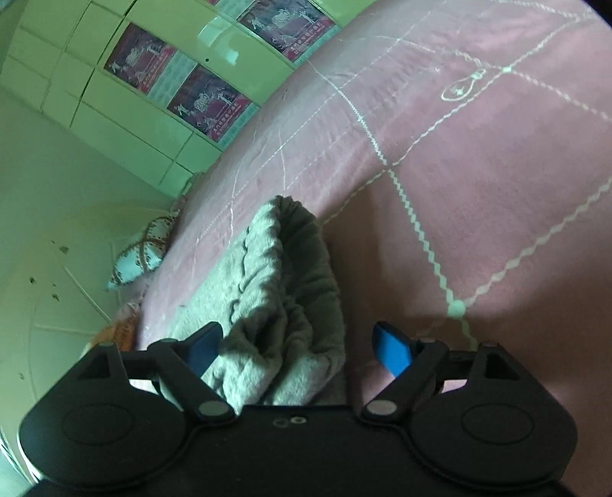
Input: Report the depth difference of point [264, 137] with respect to the bed cover at [478, 191].
[A] 0.517 m
[B] 2.074 m
[C] 1.035 m
Output: A
Input: Between point [170, 138] and the patterned cushion at [142, 252], what's closest to the camera?
[A] point [170, 138]
[B] the patterned cushion at [142, 252]
Output: B
Input: With point [424, 364] as zero, what's the depth of point [413, 90]?
[A] 0.176 m
[B] 0.525 m
[C] 0.304 m
Output: A
Input: Does point [212, 134] appear deeper in the image than point [210, 220]?
[A] Yes
[B] No
Output: A
Input: is the camera less than 0.8 m away from point [112, 147]
[A] No
[B] Yes
Output: A
Input: What's the as-the-crow-flies distance from point [170, 138] to the bed cover at [478, 191]?
[A] 1.248 m
[B] 2.046 m
Output: B
